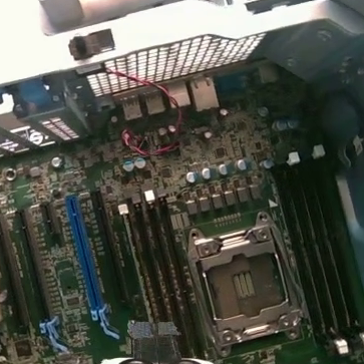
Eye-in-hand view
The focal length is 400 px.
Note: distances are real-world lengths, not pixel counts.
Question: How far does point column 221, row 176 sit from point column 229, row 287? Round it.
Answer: ~9 cm.

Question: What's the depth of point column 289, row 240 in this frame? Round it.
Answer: ~33 cm.

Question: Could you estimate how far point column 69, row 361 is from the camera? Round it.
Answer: ~30 cm.

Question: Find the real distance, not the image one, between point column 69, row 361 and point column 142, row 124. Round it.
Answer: ~20 cm.

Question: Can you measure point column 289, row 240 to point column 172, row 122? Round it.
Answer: ~13 cm.

